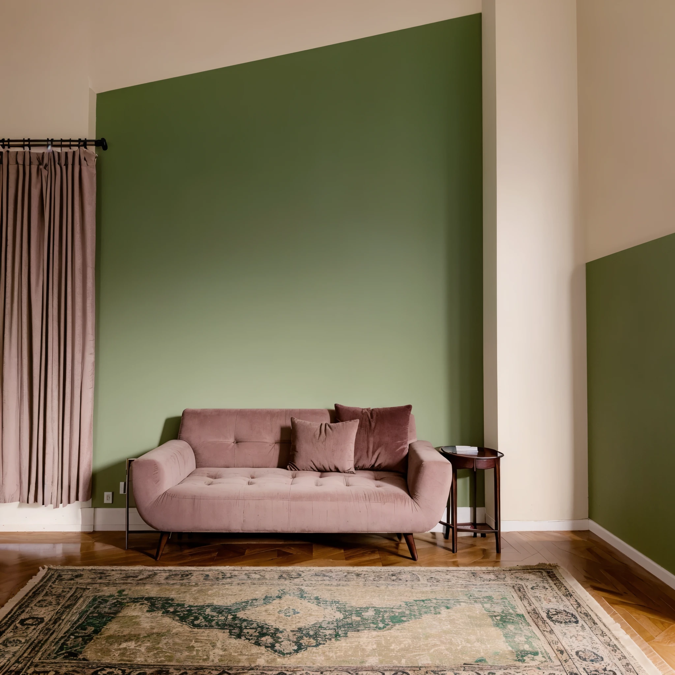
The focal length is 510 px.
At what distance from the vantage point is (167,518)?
306 centimetres

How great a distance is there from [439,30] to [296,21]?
3.63 ft

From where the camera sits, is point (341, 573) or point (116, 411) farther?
point (116, 411)

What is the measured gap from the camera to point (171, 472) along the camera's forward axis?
3203mm

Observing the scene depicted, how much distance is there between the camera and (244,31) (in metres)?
3.90

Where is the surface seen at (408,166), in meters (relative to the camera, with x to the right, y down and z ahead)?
(0.55, -1.32, 3.97)

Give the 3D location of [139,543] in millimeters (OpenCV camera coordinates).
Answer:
(-1326, 1382, 3447)

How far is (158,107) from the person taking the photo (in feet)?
13.0

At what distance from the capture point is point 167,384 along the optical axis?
389 cm

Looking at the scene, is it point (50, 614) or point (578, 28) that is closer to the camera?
point (50, 614)

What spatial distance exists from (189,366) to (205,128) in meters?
1.83

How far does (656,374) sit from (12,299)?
4283 millimetres

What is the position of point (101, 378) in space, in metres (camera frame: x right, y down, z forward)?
(-1.77, 0.31, 3.87)

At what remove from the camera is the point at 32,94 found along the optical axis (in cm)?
383

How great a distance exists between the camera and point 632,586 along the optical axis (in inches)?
108

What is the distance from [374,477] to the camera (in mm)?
3488

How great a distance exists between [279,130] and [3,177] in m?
2.04

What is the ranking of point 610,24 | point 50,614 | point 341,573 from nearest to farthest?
point 50,614 → point 341,573 → point 610,24

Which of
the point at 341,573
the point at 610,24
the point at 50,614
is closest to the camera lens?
the point at 50,614

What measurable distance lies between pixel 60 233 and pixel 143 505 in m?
2.06

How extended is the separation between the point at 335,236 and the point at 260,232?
57 centimetres

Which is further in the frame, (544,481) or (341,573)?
(544,481)

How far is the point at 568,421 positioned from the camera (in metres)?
3.72
